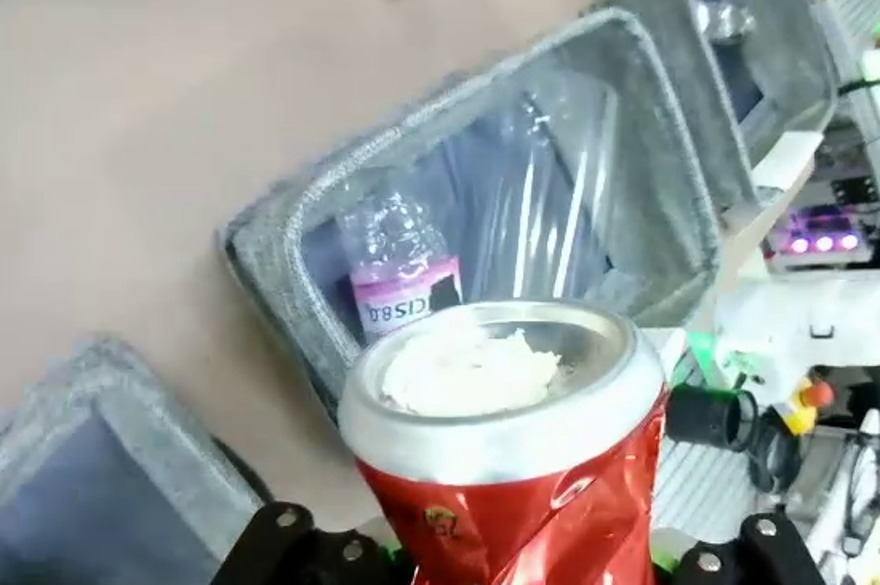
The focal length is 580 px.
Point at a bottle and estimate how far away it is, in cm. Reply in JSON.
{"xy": [405, 270], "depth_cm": 31.1}
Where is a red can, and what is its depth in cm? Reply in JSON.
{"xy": [519, 507], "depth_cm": 7.7}
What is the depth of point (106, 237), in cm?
26.8
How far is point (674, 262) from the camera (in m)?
0.44
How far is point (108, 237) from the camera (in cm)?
26.8
